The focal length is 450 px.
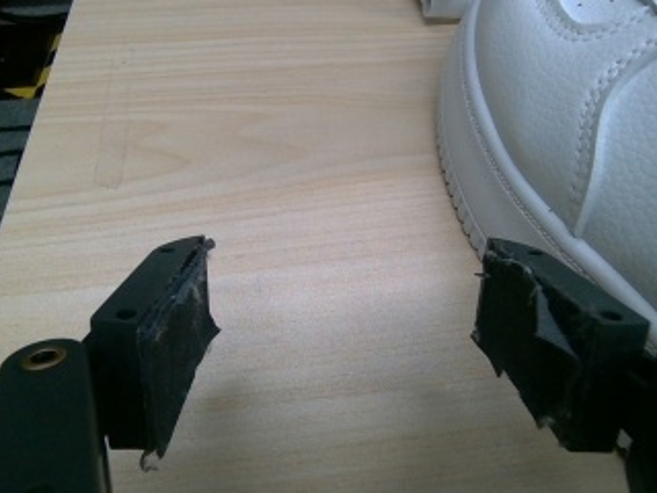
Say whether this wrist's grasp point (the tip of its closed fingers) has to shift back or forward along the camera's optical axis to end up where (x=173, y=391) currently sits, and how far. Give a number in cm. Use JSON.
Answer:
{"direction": "back", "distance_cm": 3.8}

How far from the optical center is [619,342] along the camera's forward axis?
0.217ft

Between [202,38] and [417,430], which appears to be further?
[202,38]

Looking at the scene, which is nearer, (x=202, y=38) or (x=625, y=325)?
(x=625, y=325)

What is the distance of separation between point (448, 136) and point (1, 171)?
3.420ft

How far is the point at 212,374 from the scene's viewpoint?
113 mm

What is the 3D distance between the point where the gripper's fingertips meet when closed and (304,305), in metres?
0.019

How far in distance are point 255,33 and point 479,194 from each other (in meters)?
0.136

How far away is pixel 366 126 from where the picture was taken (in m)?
0.173

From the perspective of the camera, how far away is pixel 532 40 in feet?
0.416

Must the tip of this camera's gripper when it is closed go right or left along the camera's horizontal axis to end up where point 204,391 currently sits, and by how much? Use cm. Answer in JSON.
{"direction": "left", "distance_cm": 3.6}

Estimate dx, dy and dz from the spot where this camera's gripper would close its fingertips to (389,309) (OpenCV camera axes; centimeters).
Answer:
(1.3, 1.0, 1.4)

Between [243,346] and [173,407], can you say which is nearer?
[173,407]

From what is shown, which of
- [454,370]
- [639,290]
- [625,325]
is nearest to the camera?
[625,325]

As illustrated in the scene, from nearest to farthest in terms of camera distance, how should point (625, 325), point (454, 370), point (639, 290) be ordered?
point (625, 325) < point (639, 290) < point (454, 370)

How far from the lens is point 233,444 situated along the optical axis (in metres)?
0.104

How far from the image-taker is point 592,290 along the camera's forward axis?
0.247ft

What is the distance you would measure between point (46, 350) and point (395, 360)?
0.271 feet

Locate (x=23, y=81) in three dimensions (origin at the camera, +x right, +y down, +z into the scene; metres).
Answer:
(-0.713, -0.387, 1.002)

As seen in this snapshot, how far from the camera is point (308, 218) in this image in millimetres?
145

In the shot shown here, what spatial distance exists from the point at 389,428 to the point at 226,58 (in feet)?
0.541

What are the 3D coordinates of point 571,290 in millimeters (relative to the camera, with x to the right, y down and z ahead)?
(40, 7, 75)

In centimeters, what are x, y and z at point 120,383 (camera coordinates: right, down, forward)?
(-3.1, 2.1, 6.5)

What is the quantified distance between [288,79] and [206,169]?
6.1 cm

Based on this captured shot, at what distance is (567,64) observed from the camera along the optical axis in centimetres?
11.6

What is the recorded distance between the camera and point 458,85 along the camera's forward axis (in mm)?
153

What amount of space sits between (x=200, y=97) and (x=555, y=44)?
0.415 feet
